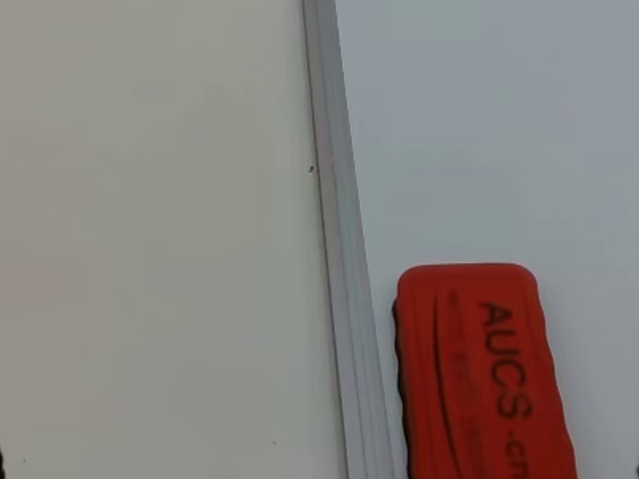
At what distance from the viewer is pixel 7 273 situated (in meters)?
0.41

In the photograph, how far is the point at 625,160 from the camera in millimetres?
452

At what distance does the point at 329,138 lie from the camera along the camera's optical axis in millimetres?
456

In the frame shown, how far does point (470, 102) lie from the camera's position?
474 millimetres

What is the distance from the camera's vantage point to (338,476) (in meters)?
0.35

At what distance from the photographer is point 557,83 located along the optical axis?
1.585ft

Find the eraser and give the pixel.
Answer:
(485,402)

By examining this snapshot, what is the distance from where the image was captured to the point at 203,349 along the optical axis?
38.6cm

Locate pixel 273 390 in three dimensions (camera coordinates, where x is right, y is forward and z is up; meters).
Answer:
(-0.018, 0.376, -0.059)

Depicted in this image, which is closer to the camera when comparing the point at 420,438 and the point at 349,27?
the point at 420,438

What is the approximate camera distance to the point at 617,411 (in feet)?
1.22

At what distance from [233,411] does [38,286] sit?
0.10 meters

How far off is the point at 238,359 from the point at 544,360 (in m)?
0.12

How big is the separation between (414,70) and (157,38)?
0.13m

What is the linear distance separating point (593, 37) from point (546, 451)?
24.9 cm

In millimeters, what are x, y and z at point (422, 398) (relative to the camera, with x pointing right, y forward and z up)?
(37, 355, -58)
